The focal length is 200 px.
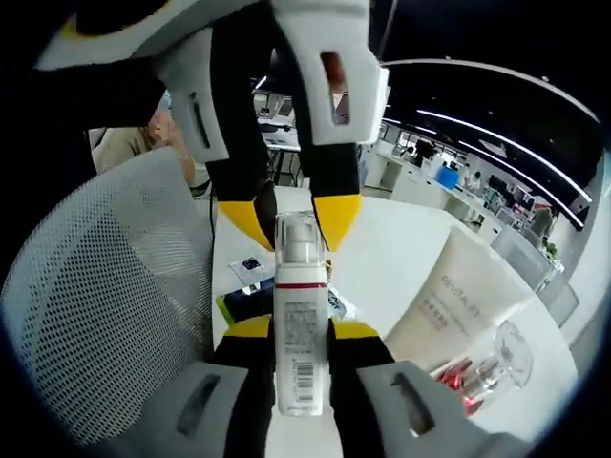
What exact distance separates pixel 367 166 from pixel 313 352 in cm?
387.4

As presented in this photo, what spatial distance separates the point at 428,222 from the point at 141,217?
826 mm

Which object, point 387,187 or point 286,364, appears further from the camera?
point 387,187

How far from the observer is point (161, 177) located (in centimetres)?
19.8

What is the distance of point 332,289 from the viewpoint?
28.7 cm

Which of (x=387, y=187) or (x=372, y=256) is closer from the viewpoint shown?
(x=372, y=256)

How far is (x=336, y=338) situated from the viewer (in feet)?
0.262

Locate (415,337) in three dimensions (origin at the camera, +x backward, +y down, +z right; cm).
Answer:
(-9.6, 6.7, 6.8)

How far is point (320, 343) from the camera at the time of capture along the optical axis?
0.092 meters

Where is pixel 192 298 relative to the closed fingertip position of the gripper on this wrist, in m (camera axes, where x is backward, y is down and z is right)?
(-0.085, 0.032, -0.151)

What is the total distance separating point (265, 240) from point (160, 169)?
0.634 ft

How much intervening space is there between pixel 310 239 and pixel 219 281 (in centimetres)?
19.3

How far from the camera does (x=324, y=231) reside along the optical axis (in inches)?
3.89

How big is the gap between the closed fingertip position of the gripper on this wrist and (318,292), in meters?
0.035

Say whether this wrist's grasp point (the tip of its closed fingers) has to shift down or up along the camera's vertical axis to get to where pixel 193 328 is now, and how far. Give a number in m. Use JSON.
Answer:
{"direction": "down", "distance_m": 0.058}

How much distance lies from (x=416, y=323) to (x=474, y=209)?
2584 millimetres

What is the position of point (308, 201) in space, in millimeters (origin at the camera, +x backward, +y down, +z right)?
(-553, -74, 13)

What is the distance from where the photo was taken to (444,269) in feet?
0.296

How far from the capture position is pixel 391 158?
306.0cm

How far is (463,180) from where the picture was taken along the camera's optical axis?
411.0 centimetres

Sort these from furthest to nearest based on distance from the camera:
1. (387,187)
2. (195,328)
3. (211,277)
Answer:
(387,187), (211,277), (195,328)

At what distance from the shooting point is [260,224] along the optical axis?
10.4 cm

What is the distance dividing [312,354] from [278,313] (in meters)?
0.029

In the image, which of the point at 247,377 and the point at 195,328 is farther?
the point at 195,328

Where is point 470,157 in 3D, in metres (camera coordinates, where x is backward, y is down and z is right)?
(-3.883, -1.948, 4.582)

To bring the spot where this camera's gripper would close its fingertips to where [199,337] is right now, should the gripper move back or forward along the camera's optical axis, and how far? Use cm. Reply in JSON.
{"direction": "forward", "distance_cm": 4.9}

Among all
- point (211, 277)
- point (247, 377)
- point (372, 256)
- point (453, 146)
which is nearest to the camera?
point (247, 377)
